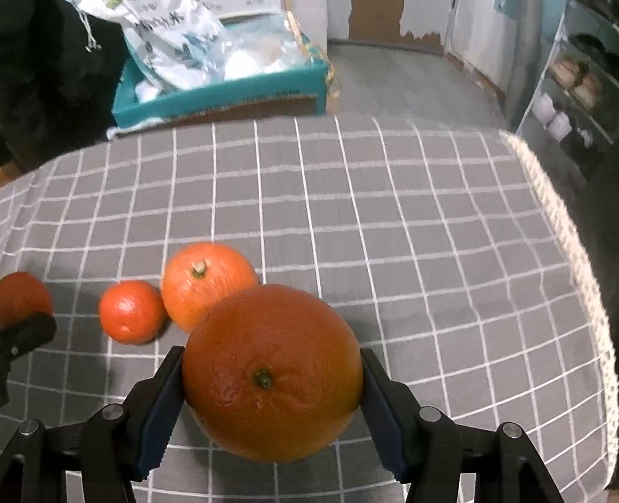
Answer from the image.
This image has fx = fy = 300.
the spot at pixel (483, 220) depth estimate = 10 in
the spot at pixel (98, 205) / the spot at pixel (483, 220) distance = 15 in
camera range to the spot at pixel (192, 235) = 9 in
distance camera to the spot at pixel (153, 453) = 2 in
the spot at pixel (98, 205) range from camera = 10 in
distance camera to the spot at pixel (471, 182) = 11 in
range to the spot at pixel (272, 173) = 11 in
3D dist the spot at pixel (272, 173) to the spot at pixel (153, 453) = 10 in
